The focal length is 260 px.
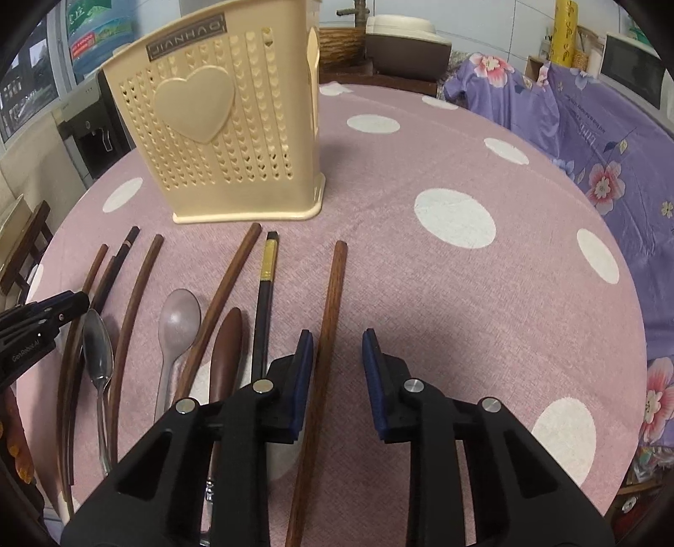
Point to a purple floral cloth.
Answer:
(589, 139)

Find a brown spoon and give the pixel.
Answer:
(225,354)

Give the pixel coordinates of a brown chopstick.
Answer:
[326,337]

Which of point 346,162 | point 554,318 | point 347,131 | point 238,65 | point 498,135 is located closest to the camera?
point 238,65

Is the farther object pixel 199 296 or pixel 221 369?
pixel 199 296

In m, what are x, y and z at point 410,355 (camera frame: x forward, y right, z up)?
(0.125, 0.038, -0.043)

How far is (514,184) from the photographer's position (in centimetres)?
22.0

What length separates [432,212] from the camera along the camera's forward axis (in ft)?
0.620

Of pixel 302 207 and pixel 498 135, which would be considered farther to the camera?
pixel 498 135

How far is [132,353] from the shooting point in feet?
0.404

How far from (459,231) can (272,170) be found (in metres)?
0.139

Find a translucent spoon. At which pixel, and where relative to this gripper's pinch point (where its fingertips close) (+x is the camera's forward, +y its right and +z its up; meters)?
[177,324], offset (-0.006, -0.091, 0.007)

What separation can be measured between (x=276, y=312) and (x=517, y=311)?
0.150m

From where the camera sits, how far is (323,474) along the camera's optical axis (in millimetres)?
91

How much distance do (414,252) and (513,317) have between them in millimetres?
79

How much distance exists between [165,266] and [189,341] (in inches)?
3.04

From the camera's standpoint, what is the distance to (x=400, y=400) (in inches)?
2.93

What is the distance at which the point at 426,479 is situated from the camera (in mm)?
42

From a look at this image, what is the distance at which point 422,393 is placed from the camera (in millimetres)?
73

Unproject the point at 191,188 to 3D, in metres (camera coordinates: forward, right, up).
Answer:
(0.167, -0.110, 0.063)

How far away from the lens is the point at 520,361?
0.381ft
